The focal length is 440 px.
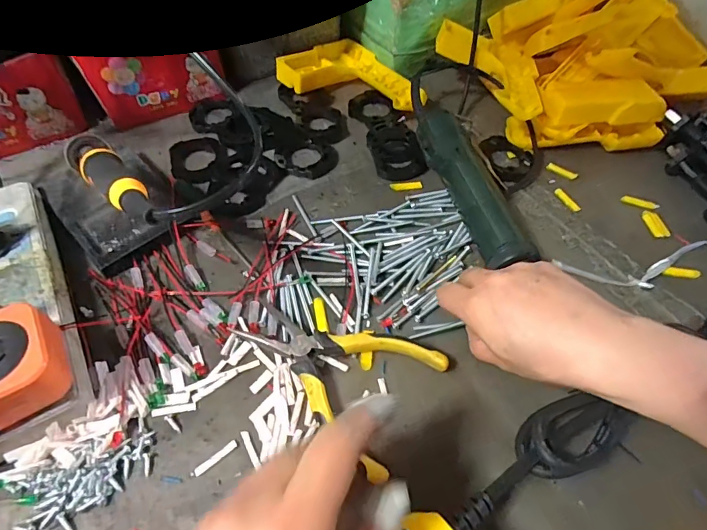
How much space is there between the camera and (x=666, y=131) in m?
0.436

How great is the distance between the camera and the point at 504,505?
26.6 cm

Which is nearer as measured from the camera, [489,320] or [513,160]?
[489,320]

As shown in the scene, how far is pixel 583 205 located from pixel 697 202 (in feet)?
0.372

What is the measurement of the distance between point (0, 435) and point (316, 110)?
0.390 meters

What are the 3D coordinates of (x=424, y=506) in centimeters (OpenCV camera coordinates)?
(4.2, 14.3, 25.9)

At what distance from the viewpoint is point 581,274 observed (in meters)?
0.368

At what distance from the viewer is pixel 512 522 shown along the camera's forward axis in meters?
0.261

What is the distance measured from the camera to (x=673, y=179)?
0.436 meters

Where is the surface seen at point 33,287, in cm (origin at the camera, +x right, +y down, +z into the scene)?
(-22.8, 1.6, 32.4)

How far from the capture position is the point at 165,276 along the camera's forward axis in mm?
367

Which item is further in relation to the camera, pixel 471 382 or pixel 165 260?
pixel 165 260

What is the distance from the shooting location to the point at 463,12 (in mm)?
508

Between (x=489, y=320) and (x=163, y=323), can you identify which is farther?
(x=163, y=323)

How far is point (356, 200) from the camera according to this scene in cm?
41.9

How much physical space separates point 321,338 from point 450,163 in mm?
197

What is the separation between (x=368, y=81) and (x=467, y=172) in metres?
0.198

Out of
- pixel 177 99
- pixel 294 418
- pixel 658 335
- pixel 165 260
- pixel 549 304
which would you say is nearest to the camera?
pixel 658 335

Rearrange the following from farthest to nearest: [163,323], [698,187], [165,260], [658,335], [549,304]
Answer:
1. [698,187]
2. [165,260]
3. [163,323]
4. [549,304]
5. [658,335]

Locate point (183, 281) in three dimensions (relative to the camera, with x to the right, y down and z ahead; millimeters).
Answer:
(-137, 13, 363)

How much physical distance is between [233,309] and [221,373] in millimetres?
52

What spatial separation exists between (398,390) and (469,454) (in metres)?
0.062

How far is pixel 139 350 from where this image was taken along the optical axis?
0.322 meters
